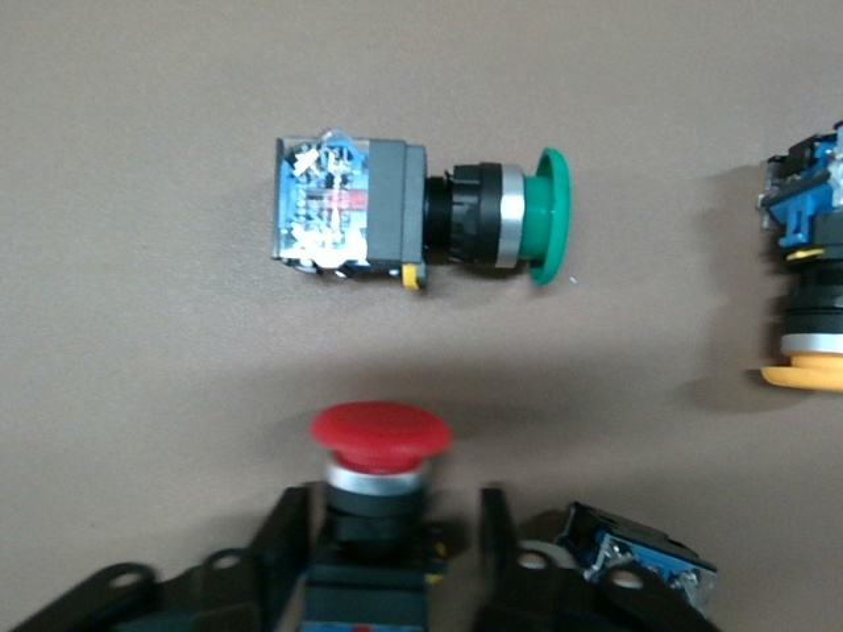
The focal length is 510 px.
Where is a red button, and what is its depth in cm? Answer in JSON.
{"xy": [376, 437], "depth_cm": 13.8}
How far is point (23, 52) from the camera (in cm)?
15.6
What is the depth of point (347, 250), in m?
0.134
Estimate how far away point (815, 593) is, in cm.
16.8
